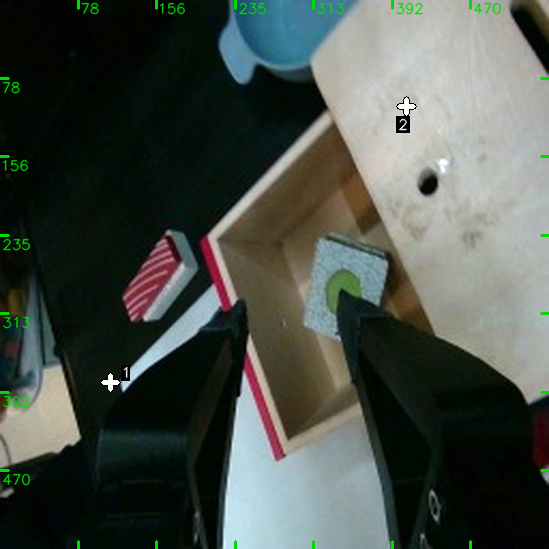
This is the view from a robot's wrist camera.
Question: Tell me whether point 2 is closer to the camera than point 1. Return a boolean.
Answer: true

